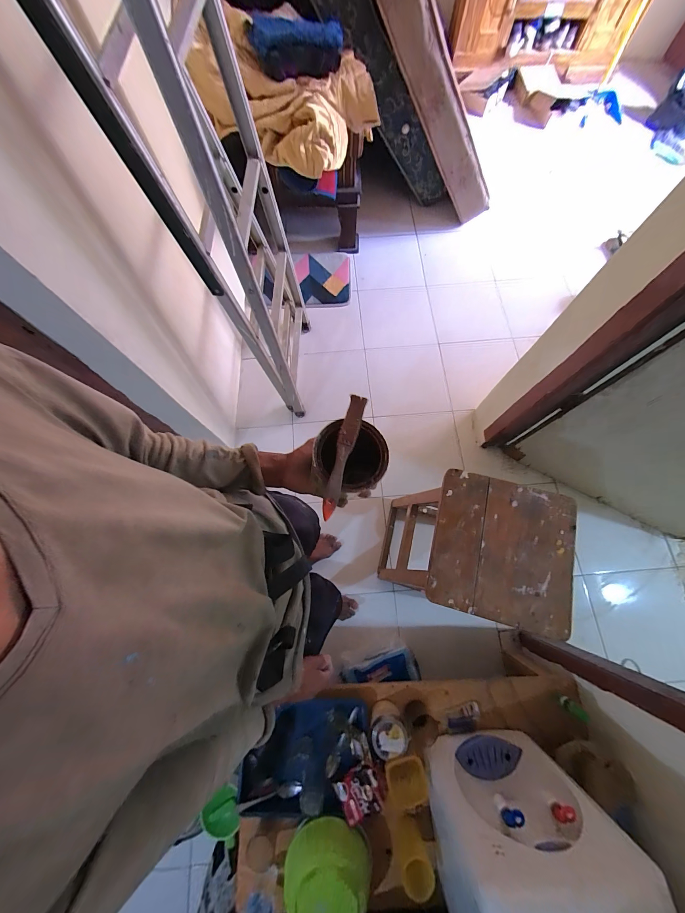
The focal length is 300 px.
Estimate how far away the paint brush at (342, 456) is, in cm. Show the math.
Edge pixels: (360, 396), (323, 520)
Real span across the view ≈ 17.2 cm
Apparent span = √((360 − 323)² + (520 − 396)²) = 129 px
Distance from the camera = focal length × real span / apparent span = 300 × 17.2 / 129 = 40.0 cm
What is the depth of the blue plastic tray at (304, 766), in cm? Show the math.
Edge pixels: (245, 757), (367, 757)
Real span across the view ≈ 33.1 cm
Apparent span = 367 − 245 = 122 px
Distance from the camera = focal length × real span / apparent span = 300 × 33.1 / 122 = 81.4 cm
